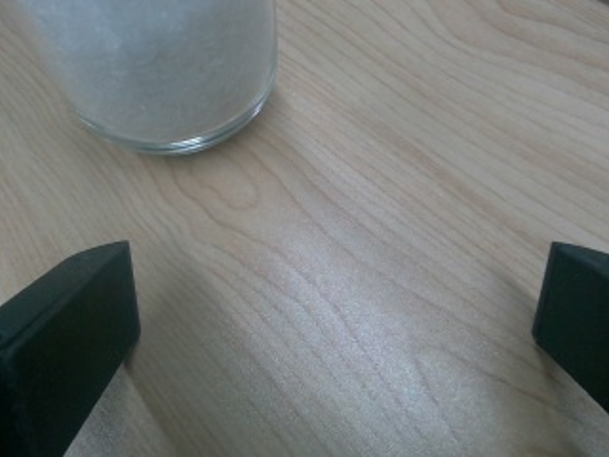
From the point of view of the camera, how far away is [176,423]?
114 mm

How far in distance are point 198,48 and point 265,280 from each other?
0.236 feet

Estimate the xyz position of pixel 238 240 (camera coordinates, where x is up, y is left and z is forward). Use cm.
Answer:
(-0.4, 2.2, 14.0)

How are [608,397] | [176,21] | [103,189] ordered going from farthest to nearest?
[103,189]
[176,21]
[608,397]

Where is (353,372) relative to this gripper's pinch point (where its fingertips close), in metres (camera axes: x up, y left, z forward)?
(-0.036, -0.007, 0.009)

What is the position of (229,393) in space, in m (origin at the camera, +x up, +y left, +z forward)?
(-0.047, 0.022, 0.118)

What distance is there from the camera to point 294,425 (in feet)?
0.38

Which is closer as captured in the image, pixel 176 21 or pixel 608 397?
pixel 608 397

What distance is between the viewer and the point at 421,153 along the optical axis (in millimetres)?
158

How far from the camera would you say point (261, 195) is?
0.486 ft

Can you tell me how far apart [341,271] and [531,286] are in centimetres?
6.2

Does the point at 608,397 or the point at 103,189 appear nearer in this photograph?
the point at 608,397

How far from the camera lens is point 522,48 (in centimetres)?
18.6

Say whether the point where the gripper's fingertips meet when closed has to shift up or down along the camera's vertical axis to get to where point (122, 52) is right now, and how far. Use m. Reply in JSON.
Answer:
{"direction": "up", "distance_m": 0.054}

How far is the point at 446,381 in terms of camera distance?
0.12 metres

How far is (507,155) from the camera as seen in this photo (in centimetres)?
15.8

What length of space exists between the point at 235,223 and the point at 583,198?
0.411 ft

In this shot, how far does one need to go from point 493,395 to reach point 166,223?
11.6 centimetres

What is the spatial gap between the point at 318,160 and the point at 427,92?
0.06 metres

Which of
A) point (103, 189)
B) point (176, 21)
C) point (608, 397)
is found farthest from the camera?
point (103, 189)

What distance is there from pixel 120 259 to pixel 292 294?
59 mm

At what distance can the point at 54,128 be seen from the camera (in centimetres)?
15.9

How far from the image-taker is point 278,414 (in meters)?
0.12

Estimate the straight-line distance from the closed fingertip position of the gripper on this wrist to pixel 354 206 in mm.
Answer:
39

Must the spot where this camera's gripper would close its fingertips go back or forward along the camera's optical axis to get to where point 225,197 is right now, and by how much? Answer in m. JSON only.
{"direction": "forward", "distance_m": 0.036}

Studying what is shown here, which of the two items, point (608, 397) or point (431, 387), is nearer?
point (608, 397)

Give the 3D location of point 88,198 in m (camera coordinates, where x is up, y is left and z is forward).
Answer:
(0.010, 0.077, 0.145)
